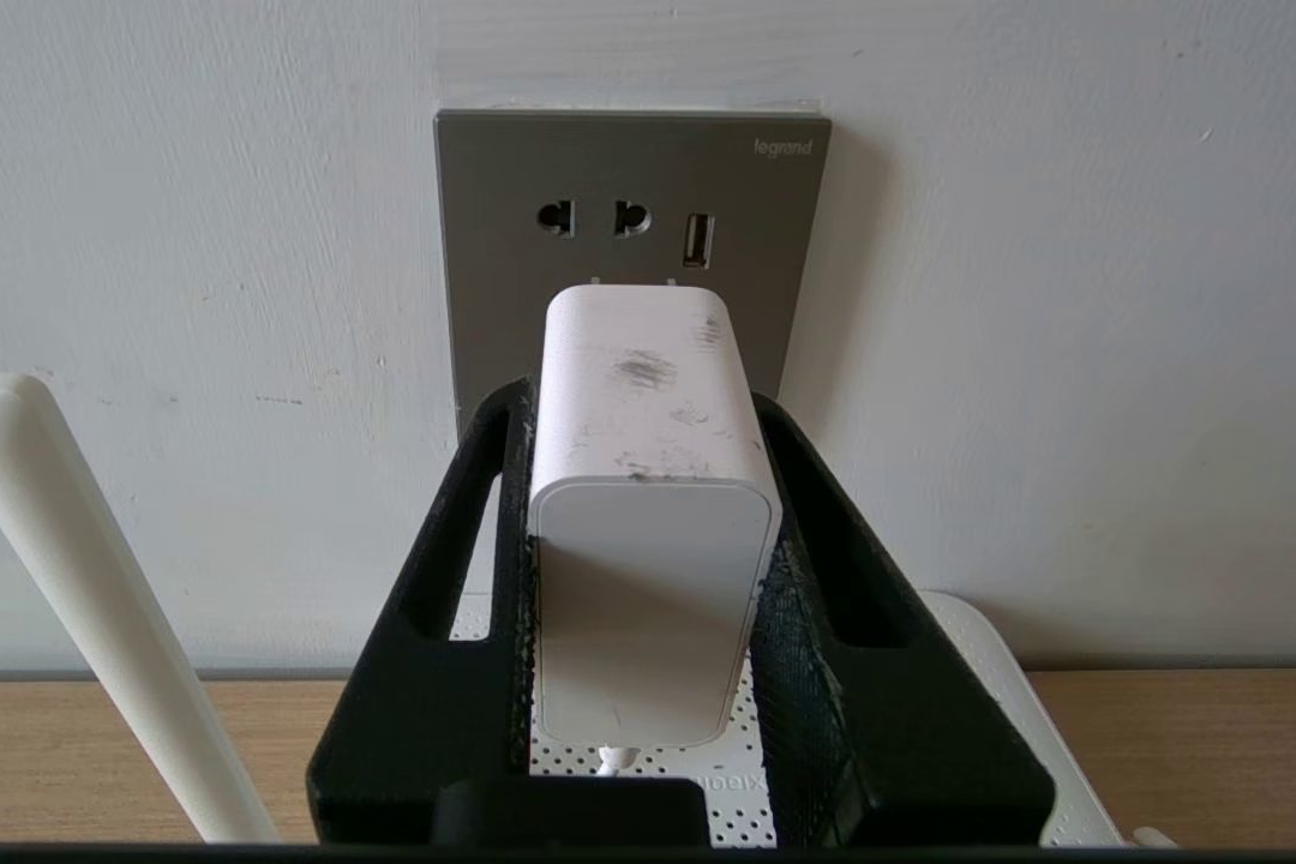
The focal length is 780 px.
Input: Would the small white cube-shaped adapter make it through a 40 mm-wide passage?
Output: Yes.
Input: What's the physical length of the small white cube-shaped adapter? (Unit: mm) Leave out the unit.
Output: 72
Input: Depth-wise, which is further back, the thin white stick antenna or the dark grey square wall socket?
Output: dark grey square wall socket
Input: If I'm looking through this camera, how far away is the flat white perforated router? (Unit: mm) Leave out the unit.
Output: 224
Input: How far off is the small white cube-shaped adapter from whoever took this picture? (Unit: mm) Leave out the unit.
Output: 92
